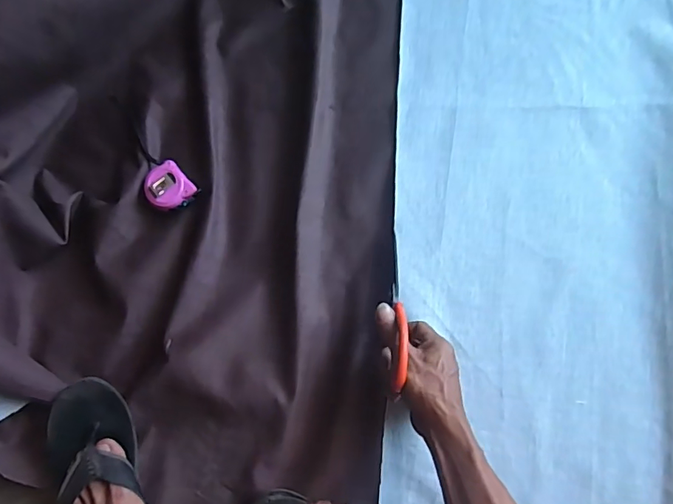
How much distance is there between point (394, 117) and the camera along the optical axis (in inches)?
24.97

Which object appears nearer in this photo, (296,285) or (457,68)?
(296,285)

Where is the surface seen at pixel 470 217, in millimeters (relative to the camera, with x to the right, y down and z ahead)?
(157, -38, 614)

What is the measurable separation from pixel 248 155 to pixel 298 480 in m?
0.411

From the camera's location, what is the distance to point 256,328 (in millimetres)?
559

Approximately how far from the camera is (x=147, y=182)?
577 mm

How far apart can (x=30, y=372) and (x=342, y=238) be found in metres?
0.415

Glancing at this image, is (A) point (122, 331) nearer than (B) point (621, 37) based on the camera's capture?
Yes

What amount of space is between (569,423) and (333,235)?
1.143 feet

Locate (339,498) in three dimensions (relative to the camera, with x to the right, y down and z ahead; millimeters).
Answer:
(2, 293, 534)

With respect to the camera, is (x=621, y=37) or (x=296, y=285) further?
(x=621, y=37)

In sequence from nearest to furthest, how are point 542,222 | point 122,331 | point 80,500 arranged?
point 80,500 < point 122,331 < point 542,222

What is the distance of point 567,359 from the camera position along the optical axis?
586mm

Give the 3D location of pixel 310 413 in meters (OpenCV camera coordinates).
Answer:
(-0.032, 0.193, 0.544)

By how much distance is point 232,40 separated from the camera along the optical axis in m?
0.650

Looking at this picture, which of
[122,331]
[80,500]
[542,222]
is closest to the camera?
[80,500]

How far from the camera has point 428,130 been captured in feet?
2.073

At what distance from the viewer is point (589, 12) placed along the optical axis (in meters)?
0.674

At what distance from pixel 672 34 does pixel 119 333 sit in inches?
30.01

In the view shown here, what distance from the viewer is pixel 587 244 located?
0.617 m

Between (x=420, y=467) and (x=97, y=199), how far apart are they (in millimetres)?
523

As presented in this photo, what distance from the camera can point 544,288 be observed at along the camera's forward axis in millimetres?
600

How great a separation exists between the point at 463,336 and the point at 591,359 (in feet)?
0.474
